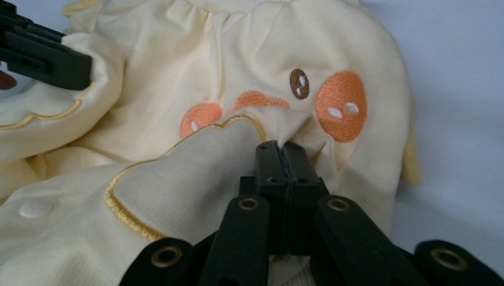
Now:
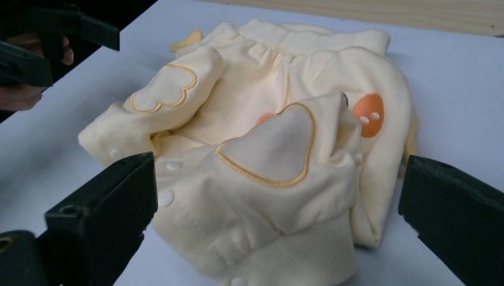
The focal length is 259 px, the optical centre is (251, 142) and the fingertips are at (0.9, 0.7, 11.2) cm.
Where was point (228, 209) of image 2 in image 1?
out of view
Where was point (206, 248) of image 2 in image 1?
out of view
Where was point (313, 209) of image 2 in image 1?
out of view
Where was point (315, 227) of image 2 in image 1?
out of view
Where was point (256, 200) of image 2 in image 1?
out of view
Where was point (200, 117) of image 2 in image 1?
[109, 116]
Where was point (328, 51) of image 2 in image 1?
[275, 3]
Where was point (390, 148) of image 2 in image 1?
[381, 165]
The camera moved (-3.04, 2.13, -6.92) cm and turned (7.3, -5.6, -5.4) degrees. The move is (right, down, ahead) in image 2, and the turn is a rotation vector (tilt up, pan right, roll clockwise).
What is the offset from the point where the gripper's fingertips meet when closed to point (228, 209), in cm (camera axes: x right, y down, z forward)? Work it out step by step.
Match in image 1: out of view, so can't triangulate
Depth ~ 13.1 cm
Right of the camera = (x - centre x) * depth / focal length = (228 - 251) * 13.1 / 259 = -1.2 cm
Down from the camera = (y - centre y) * depth / focal length = (209 - 142) * 13.1 / 259 = 3.4 cm
From the fingertips = (right, down, depth) - fingertips = (-1.2, 3.4, 13.1) - (0.9, 0.7, 11.2) = (-2.1, 2.7, 1.9) cm
Is that point where the fingertips would close? no
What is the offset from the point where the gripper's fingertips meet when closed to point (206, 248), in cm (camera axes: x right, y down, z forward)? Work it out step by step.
Match in image 1: out of view, so can't triangulate
Depth ~ 13.5 cm
Right of the camera = (x - centre x) * depth / focal length = (206 - 251) * 13.5 / 259 = -2.3 cm
Down from the camera = (y - centre y) * depth / focal length = (248 - 142) * 13.5 / 259 = 5.5 cm
From the fingertips = (right, down, depth) - fingertips = (-2.3, 5.5, 13.5) - (0.9, 0.7, 11.2) = (-3.2, 4.8, 2.3) cm
Is that point where the fingertips would close? no
